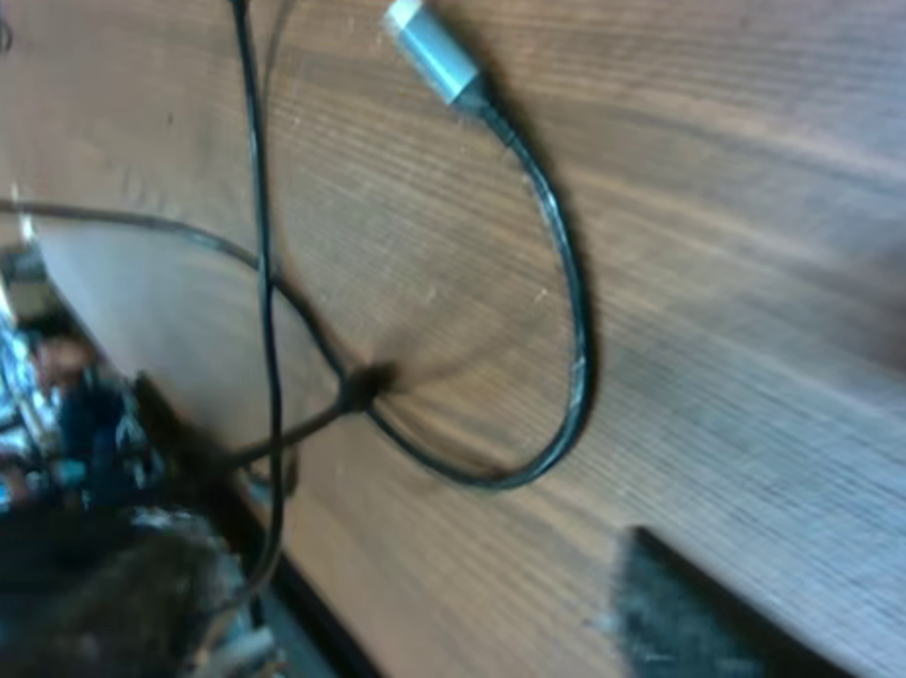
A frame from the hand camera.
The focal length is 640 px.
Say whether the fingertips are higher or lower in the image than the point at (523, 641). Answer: Higher.
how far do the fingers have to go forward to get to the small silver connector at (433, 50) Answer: 81 mm.
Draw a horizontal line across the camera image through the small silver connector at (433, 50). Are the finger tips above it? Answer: No.
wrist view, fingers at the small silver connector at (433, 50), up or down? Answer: Up.
